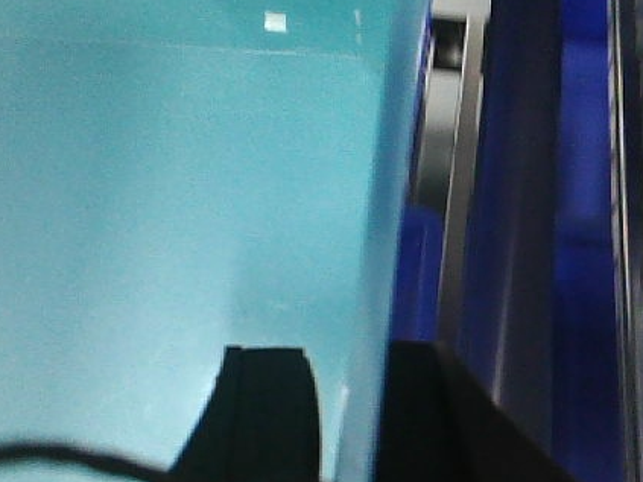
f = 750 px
Operator: quick check: point x=245, y=379 or point x=14, y=394 closer to cam? Answer in JSON.
Robot: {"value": "point x=245, y=379"}
Operator: From this vantage point, how far off is point x=163, y=154, in inches? Answer in JSON.
Robot: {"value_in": 8.3}
Operator: How far away does point x=221, y=2 sit from the point where this was shot, in inches? Answer in JSON.
Robot: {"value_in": 8.4}
Operator: What is the depth value of point x=260, y=88, in inches? Answer in JSON.
Robot: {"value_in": 8.7}
Operator: In the actual world, point x=260, y=88 is how far from point x=163, y=154, in inches? Answer in JSON.
Robot: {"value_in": 1.4}
Operator: How far is point x=245, y=379 located from point x=14, y=394, in inches? Answer in JSON.
Robot: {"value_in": 6.0}
Operator: Work out how far point x=111, y=53 is from the camera's viewpoint. I need it in inches. Answer in JSON.
Robot: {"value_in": 8.7}
